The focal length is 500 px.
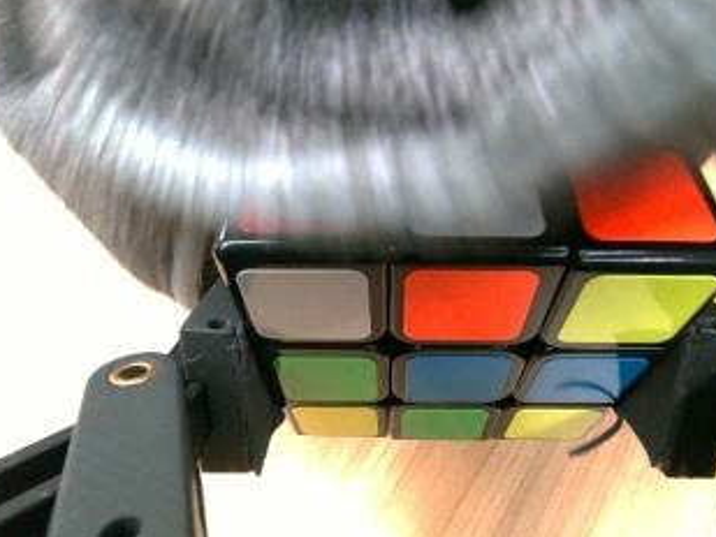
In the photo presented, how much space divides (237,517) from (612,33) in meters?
0.164

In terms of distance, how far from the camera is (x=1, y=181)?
12.00 inches

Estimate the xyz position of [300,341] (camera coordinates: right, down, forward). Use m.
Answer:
(-0.009, 0.012, 0.083)

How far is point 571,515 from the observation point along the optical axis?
5.68 inches

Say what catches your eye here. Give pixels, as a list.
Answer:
- cloth (360, 119)
- colour puzzle cube (476, 315)

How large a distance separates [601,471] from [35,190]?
31.3 centimetres

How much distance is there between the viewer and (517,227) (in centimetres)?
6.7

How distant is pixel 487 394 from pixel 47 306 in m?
0.219

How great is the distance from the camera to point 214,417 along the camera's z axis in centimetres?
8.2

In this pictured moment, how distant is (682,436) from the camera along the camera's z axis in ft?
0.253

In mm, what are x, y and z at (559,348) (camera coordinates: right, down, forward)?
(33, 13, 80)

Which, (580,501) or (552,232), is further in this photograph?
(580,501)

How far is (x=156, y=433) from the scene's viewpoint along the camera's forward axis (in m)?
0.062

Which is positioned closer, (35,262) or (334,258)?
(334,258)

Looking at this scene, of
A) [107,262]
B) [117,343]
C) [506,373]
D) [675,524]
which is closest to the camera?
[506,373]

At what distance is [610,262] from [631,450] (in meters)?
0.118

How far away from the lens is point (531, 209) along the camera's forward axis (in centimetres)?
6.7

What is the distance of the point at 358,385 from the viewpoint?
9.1 cm
